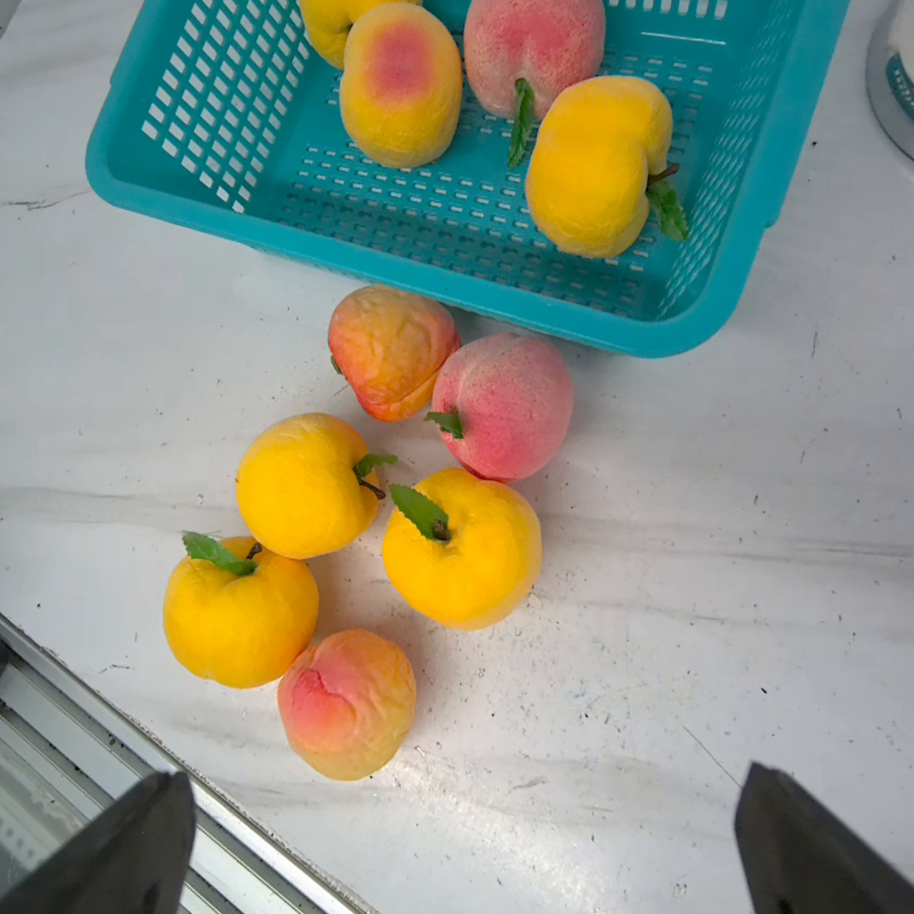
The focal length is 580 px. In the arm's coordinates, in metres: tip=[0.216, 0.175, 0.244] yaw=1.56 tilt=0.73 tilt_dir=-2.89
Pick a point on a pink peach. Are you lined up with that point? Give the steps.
Pink peach: pixel (349, 683)
Spot straight below the gripper: (559, 684)
Error right in the image ≈ -0.094 m
Error up in the image ≈ 0.003 m
Image right, in the arm's axes = (cos(yaw), sin(yaw)) = (cos(1.56), sin(1.56)) = (0.011, 1.000)
Image up, in the arm's axes = (-sin(yaw), cos(yaw)) = (-1.000, 0.011)
Move = error right × image right + error up × image up = -0.094 × (0.011, 1.000) + 0.003 × (-1.000, 0.011) = (-0.004, -0.094) m
Target = tip + move = (0.216, 0.175) + (-0.004, -0.094) = (0.212, 0.081) m
Distance to move = √((-0.004)² + (-0.094)²) = 0.094 m
Lined up (within 0.02 m)? 0.094 ≥ 0.02, so no
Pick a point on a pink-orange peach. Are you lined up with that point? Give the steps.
Pink-orange peach: pixel (394, 338)
Spot straight below the gripper: (559, 684)
Error right in the image ≈ -0.077 m
Error up in the image ≈ 0.166 m
Image right, in the arm's axes = (cos(yaw), sin(yaw)) = (cos(1.56), sin(1.56)) = (0.011, 1.000)
Image up, in the arm's axes = (-sin(yaw), cos(yaw)) = (-1.000, 0.011)
Move = error right × image right + error up × image up = -0.077 × (0.011, 1.000) + 0.166 × (-1.000, 0.011) = (-0.167, -0.075) m
Target = tip + move = (0.216, 0.175) + (-0.167, -0.075) = (0.049, 0.100) m
Distance to move = √((-0.167)² + (-0.075)²) = 0.183 m
Lined up (within 0.02 m)? 0.183 ≥ 0.02, so no
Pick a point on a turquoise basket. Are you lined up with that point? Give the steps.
Turquoise basket: pixel (223, 152)
Spot straight below the gripper: (559, 684)
Error right in the image ≈ -0.207 m
Error up in the image ≈ 0.312 m
Image right, in the arm's axes = (cos(yaw), sin(yaw)) = (cos(1.56), sin(1.56)) = (0.011, 1.000)
Image up, in the arm's axes = (-sin(yaw), cos(yaw)) = (-1.000, 0.011)
Move = error right × image right + error up × image up = -0.207 × (0.011, 1.000) + 0.312 × (-1.000, 0.011) = (-0.314, -0.204) m
Target = tip + move = (0.216, 0.175) + (-0.314, -0.204) = (-0.098, -0.029) m
Distance to move = √((-0.314)² + (-0.204)²) = 0.374 m
Lined up (within 0.02 m)? 0.374 ≥ 0.02, so no
